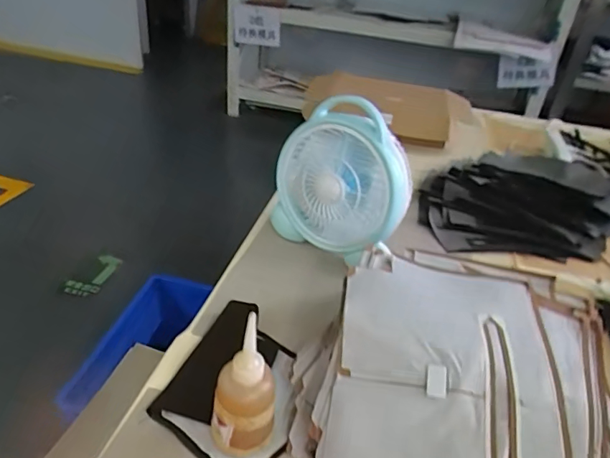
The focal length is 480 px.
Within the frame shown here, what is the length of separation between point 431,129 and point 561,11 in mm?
1843

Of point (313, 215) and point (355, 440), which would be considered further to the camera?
point (313, 215)

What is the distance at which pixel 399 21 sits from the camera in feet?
8.106

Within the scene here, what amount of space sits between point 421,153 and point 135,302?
3.097ft

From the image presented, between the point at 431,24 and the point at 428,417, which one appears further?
the point at 431,24

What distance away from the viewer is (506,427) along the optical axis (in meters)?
0.466

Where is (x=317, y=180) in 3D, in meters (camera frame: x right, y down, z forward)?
(0.019, -0.074, 0.722)

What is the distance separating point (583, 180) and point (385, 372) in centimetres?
77.2

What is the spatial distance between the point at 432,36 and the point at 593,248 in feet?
6.489

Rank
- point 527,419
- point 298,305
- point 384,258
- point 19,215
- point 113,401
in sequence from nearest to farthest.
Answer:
point 527,419 < point 384,258 < point 298,305 < point 113,401 < point 19,215

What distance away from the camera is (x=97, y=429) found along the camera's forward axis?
1153 millimetres

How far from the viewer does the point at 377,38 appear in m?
2.555

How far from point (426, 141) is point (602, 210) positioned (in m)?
0.395

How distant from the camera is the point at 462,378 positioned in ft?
1.613

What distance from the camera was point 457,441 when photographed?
46.2 cm

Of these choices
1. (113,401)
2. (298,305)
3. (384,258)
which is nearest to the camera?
(384,258)

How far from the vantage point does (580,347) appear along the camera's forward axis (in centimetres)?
53.9

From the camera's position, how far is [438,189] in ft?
3.147

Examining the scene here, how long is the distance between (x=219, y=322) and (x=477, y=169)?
66.5 centimetres

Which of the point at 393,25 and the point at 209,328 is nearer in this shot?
the point at 209,328

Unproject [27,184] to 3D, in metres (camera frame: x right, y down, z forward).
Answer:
(-1.250, -0.202, 2.144)

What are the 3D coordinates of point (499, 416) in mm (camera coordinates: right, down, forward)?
(193, 186, 472)

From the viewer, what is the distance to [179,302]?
1456 mm
